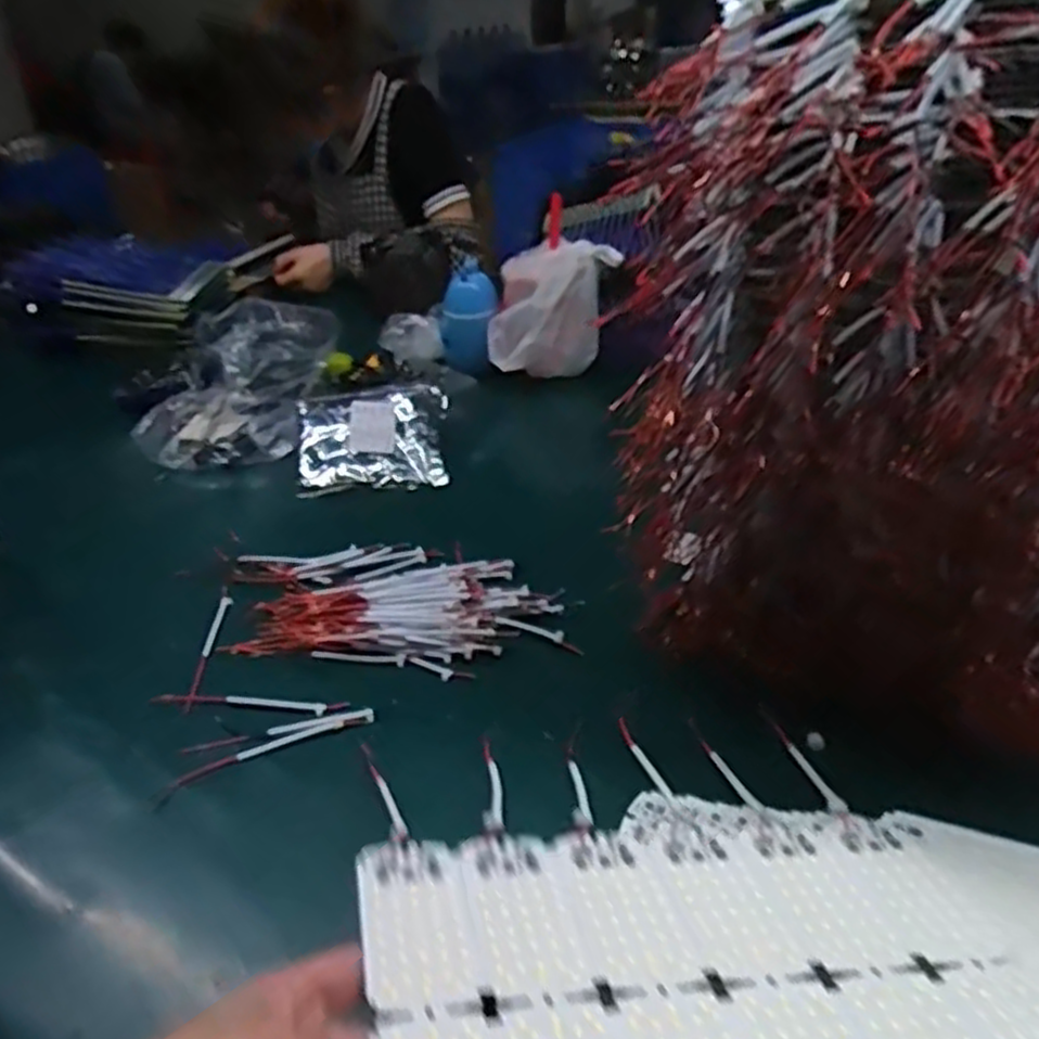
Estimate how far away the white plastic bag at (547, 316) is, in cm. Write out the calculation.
Edges: (566, 238), (533, 376)
True size: about 17.9 cm
Size in the image = sqrt((566 - 533)^2 + (376 - 238)^2) = 142 px
Focal length: about 820 px
Distance from the camera = focal length * true size / size in the image = 820 * 17.9 / 142 = 103.4 cm
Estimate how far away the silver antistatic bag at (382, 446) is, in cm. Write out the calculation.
Edges: (298, 454), (443, 454)
True size: about 16.1 cm
Size in the image = 443 - 298 = 145 px
Distance from the camera = focal length * true size / size in the image = 820 * 16.1 / 145 = 91.0 cm
